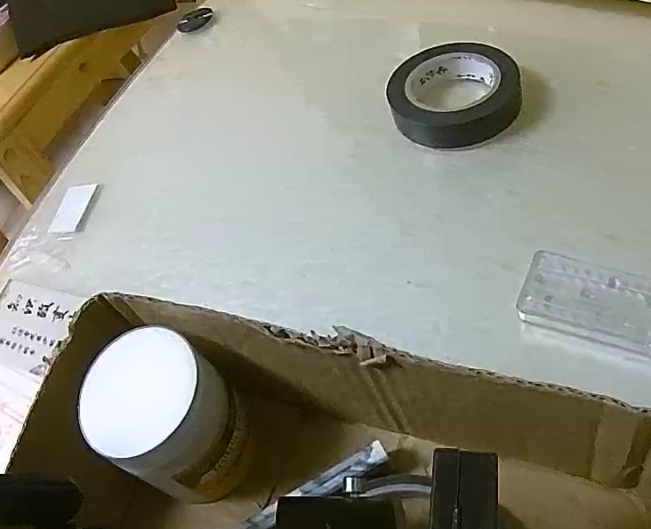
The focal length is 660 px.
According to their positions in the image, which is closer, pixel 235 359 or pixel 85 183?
pixel 235 359

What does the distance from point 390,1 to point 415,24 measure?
0.130 feet

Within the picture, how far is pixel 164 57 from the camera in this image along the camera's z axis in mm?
500

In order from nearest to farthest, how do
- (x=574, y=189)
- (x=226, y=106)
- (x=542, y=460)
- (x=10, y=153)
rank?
(x=542, y=460) < (x=574, y=189) < (x=226, y=106) < (x=10, y=153)

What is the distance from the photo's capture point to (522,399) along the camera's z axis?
7.43 inches

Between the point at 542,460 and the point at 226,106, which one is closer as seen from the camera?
the point at 542,460

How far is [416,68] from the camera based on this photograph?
0.364 metres

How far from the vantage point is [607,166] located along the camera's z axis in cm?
30.9

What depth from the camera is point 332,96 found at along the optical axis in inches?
15.79

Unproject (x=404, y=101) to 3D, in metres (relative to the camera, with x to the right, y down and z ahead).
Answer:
(0.039, -0.088, 0.351)

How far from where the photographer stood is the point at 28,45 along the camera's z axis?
641 mm

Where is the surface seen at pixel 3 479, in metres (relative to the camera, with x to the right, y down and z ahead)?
(-0.105, 0.060, 0.186)

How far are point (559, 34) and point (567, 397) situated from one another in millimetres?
281

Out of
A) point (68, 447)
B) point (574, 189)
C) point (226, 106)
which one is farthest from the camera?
point (226, 106)

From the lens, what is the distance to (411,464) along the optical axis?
0.246m

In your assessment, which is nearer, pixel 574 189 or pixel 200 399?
pixel 200 399

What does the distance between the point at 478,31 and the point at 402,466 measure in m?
0.281

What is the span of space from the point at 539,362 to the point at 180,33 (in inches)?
15.76

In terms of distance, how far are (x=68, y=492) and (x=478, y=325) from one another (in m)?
0.179

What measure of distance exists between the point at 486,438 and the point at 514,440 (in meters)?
0.011

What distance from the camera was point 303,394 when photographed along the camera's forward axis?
0.258 m

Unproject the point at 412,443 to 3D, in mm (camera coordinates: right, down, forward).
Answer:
(33, 69, 251)

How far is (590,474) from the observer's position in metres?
0.214
